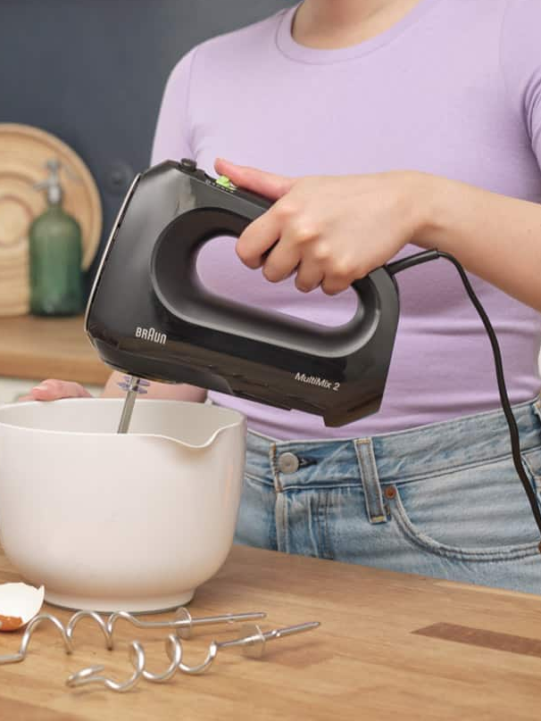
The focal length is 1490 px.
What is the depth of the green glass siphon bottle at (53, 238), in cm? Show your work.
Endpoints: (56, 160), (56, 317)
True size ~ 29.4 cm
Size in pixels = 317 - 160 = 157 px
Distance = focal length * true size / size in pixels = 1490 * 29.4 / 157 = 279.0 cm
